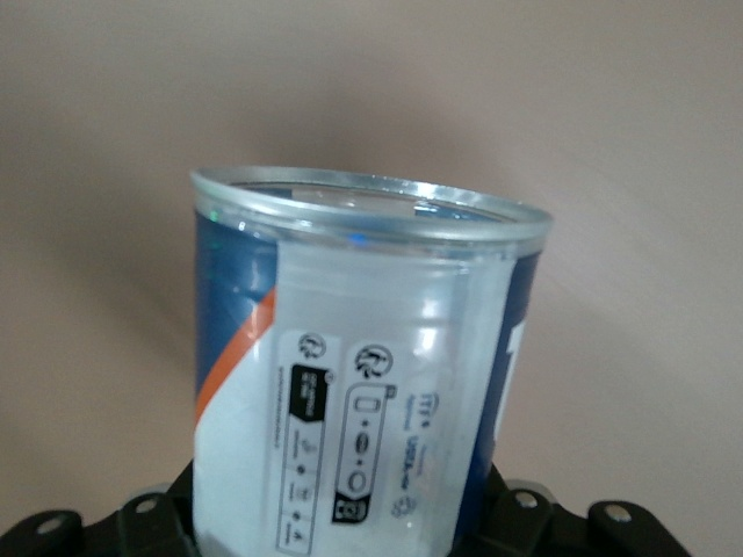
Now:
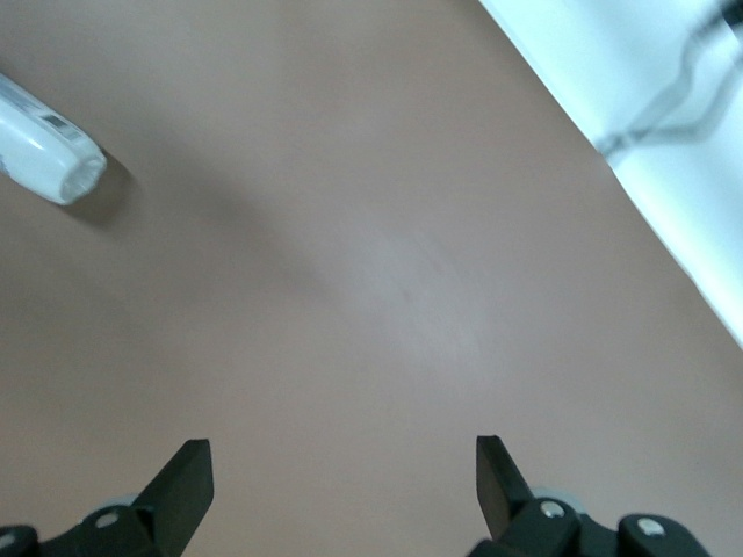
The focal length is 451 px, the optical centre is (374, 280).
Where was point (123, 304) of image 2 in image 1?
[120, 335]
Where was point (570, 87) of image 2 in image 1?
out of view
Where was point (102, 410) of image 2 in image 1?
[123, 474]
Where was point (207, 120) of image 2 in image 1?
[180, 24]
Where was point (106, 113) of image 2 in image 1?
[43, 46]
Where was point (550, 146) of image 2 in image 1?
out of view
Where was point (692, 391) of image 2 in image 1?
out of view
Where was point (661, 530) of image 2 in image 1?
on the gripper
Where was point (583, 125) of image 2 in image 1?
out of view
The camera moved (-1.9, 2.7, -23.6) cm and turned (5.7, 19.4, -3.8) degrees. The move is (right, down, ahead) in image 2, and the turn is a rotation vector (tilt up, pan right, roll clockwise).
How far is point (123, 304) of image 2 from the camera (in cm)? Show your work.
In image 1: (120, 335)
Lens distortion: small
With the camera's turn undone = (120, 335) rotated by (-5.7, -19.4, 3.8) degrees = (-156, 378)
Shift in x = -156 - 123 = -279 px
Pixels from centre = -156 - 374 = -530 px
Depth = (focal length · move right - pixels from centre · move ahead) / shift = (451 · (-1.9) - (-530) · (-23.6)) / (-279) = (-856.9 - 12508) / (-279) = -13364.9 / (-279) = 47.9 cm
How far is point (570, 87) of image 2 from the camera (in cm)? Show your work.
In image 1: out of view, so can't triangulate
Depth by eye ≈ 51.0 cm
